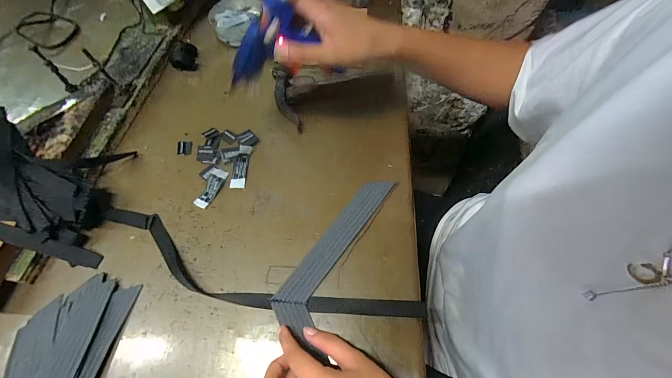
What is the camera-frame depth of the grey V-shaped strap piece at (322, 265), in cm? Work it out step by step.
Opposite edges: (388, 181), (322, 363)
Actual size parallel to the image plane ≈ 20.4 cm
Apparent size = sqrt((388 - 322)^2 + (363 - 181)^2) = 194 px
Focal length ≈ 300 px
Distance = focal length * actual size / apparent size = 300 * 20.4 / 194 = 31.5 cm
